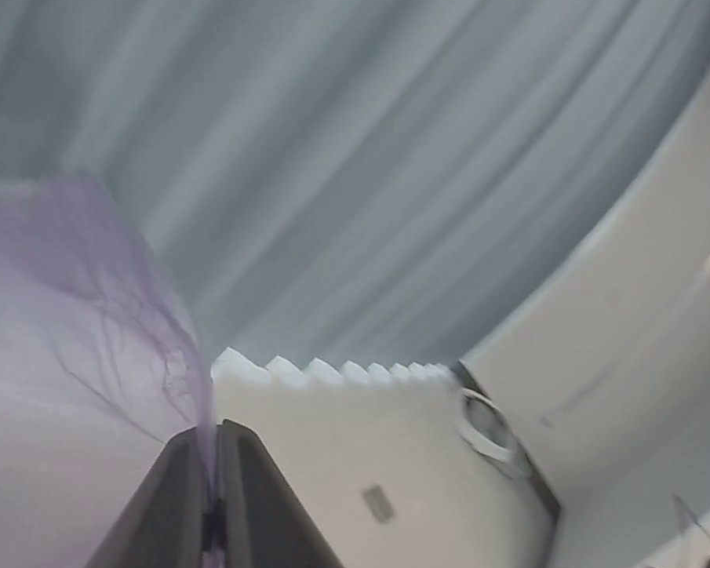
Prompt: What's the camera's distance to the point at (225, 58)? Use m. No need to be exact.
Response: Maybe 0.41 metres.

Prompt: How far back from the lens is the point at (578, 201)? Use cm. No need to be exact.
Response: 156 centimetres or so.

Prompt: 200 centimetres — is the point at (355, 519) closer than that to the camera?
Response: yes

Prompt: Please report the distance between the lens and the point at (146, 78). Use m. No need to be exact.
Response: 0.40 metres from the camera.

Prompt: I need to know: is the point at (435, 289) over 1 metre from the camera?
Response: yes

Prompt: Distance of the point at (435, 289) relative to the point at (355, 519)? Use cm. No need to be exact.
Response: I'd say 71 centimetres.

